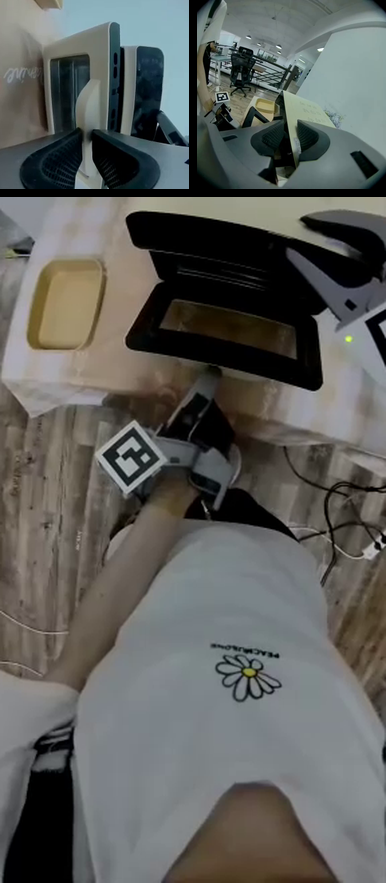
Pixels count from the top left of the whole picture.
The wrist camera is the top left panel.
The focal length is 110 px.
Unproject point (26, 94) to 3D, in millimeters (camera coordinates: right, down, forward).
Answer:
(-114, 4, 160)

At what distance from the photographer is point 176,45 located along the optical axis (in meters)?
0.666

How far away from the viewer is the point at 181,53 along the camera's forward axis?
26.96 inches

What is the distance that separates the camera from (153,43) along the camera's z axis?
0.642 m

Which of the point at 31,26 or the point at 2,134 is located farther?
the point at 31,26

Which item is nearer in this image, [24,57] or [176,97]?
[24,57]

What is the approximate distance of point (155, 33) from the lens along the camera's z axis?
2.048 ft

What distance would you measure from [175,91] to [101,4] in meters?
0.837

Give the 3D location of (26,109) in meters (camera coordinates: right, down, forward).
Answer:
(-0.115, 0.028, 0.165)

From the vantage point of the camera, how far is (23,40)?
132 millimetres

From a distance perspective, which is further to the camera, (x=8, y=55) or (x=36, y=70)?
(x=36, y=70)

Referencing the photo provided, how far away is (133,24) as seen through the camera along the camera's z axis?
593 millimetres

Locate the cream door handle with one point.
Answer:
(90, 103)

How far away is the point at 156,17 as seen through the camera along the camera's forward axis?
596 millimetres

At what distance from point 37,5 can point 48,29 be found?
86 mm

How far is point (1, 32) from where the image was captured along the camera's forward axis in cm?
8.3

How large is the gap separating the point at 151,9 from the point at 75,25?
1.807ft

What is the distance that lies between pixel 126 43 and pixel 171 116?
695mm
